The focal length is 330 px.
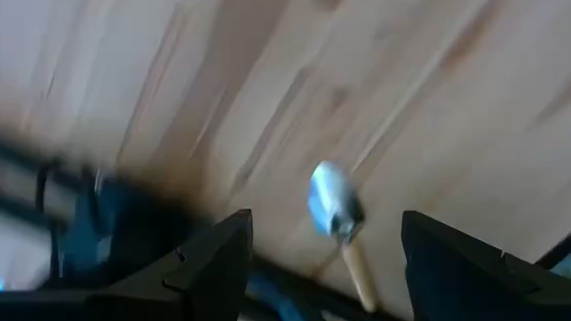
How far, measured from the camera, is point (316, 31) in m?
0.24

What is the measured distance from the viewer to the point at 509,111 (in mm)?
268

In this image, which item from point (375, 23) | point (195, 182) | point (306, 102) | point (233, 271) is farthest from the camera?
point (195, 182)

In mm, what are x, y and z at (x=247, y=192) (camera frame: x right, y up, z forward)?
(-34, -30, 299)

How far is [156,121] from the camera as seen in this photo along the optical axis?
27.2 centimetres

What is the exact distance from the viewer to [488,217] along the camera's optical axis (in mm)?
311

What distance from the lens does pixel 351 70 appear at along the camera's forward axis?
25.6cm

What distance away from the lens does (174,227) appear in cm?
29.2

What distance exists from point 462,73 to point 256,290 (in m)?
0.26

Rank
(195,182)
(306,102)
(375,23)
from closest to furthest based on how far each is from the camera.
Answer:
1. (375,23)
2. (306,102)
3. (195,182)

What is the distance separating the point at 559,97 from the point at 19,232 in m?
0.48

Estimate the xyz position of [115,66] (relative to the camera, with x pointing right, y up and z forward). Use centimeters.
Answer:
(-12.9, 7.2, 25.5)

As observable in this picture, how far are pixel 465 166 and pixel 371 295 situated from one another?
6.39 inches

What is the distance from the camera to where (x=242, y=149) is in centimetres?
28.2

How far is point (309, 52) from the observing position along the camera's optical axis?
0.821 ft

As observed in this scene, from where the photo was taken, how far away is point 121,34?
246 millimetres

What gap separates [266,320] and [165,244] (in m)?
0.14

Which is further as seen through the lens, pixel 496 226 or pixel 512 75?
pixel 496 226

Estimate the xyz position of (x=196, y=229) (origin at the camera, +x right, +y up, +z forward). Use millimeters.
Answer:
(-81, -64, 302)

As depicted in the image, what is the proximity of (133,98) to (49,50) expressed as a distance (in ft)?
0.22

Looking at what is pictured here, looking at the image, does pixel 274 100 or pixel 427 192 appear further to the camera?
pixel 427 192

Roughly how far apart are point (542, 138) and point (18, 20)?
425 millimetres
